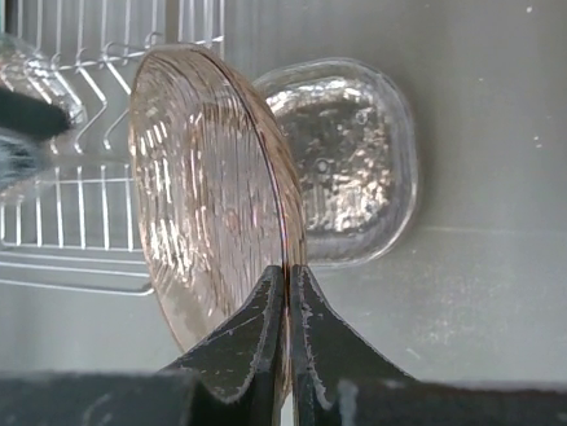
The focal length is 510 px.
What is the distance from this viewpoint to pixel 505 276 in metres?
0.330

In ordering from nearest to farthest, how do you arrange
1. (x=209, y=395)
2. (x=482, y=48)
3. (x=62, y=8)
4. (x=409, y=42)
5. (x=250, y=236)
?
(x=209, y=395)
(x=250, y=236)
(x=482, y=48)
(x=409, y=42)
(x=62, y=8)

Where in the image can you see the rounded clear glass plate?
[334,163]

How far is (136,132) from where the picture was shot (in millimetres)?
239

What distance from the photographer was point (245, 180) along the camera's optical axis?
186 millimetres

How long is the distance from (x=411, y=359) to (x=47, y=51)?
1.539 ft

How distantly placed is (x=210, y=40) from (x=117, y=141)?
0.135m

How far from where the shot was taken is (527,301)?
324 millimetres

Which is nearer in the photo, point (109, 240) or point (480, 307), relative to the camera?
point (480, 307)

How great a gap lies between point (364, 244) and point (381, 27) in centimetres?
15.9

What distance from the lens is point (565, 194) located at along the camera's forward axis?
312mm

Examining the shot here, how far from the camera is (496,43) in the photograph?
32.9cm

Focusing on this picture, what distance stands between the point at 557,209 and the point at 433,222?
79 millimetres

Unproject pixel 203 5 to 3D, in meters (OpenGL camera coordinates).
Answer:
(-0.069, 0.180, -0.440)

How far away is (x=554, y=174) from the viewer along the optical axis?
0.315 metres

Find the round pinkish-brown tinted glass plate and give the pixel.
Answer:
(211,189)

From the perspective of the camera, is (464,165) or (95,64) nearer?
(464,165)

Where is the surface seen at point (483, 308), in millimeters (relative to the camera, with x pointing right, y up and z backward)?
(135, -64, -336)

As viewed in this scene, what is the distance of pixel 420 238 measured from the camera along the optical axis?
35.6cm
